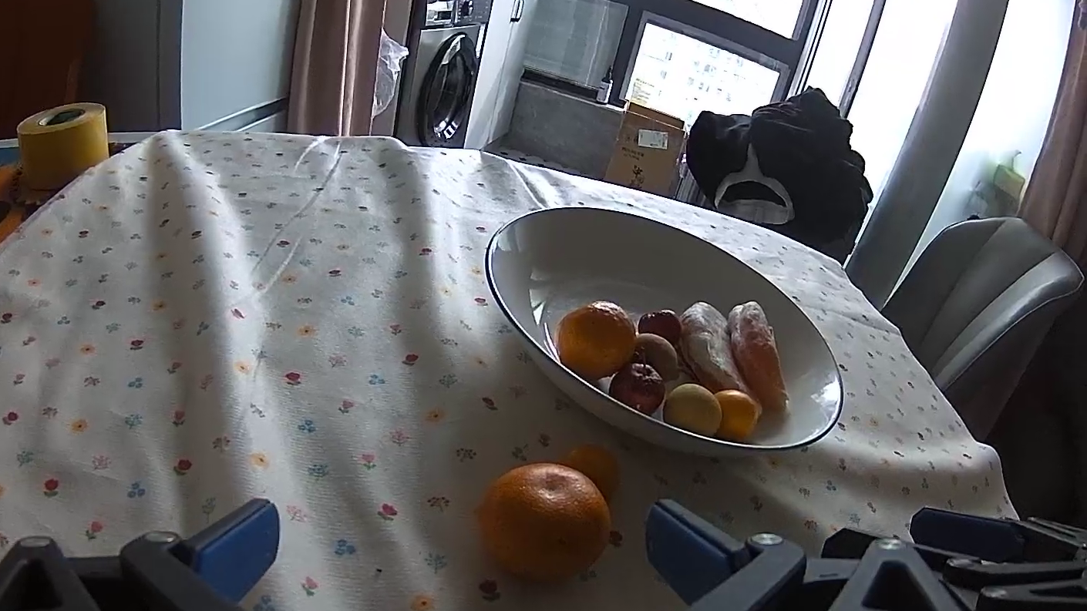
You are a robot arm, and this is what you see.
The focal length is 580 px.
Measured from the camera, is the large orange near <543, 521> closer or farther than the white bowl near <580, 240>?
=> closer
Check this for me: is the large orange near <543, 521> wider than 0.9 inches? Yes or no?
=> yes
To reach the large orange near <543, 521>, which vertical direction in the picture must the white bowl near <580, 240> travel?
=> down
